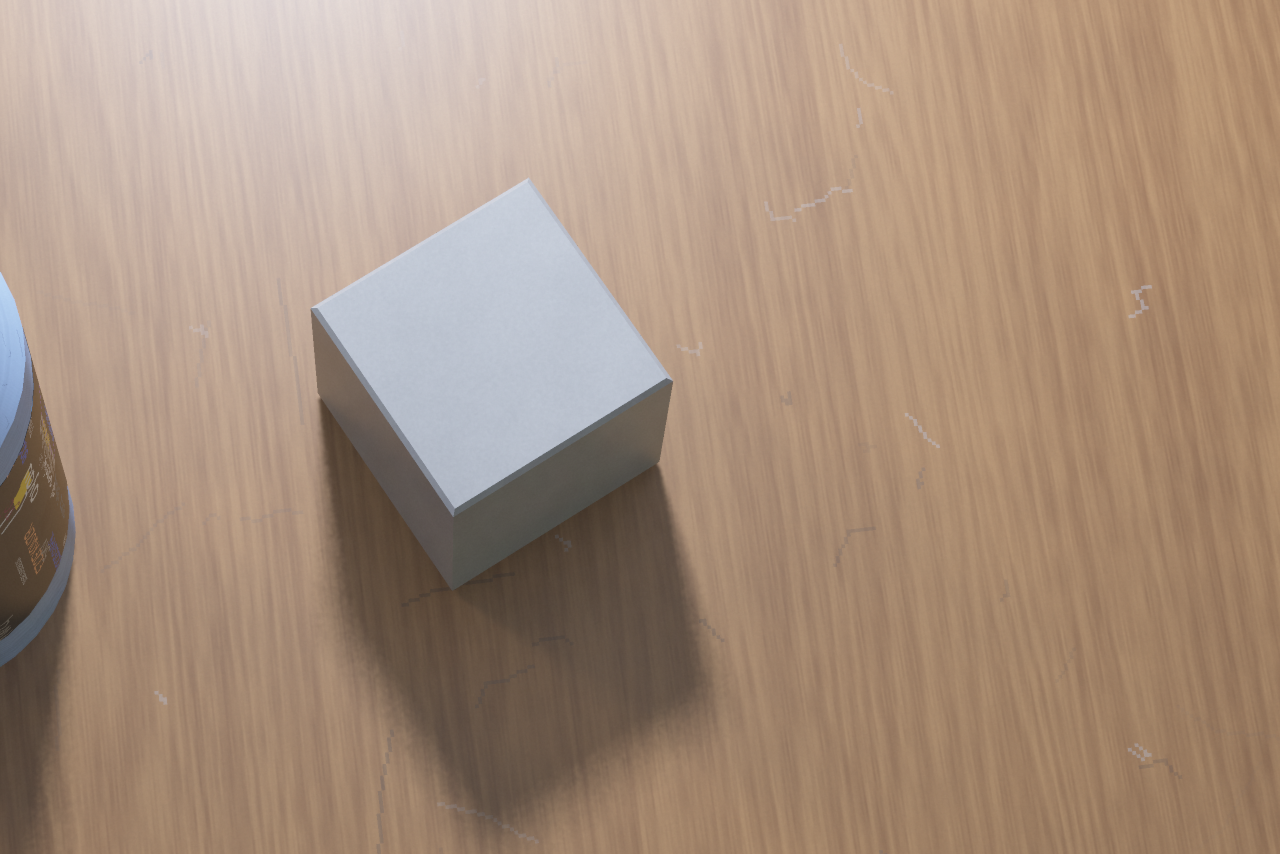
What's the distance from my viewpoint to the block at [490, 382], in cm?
~73.7 centimetres

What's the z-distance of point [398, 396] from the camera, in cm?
~73.5 centimetres

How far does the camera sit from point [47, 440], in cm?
~71.8 centimetres

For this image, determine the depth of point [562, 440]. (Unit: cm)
~73.4 centimetres

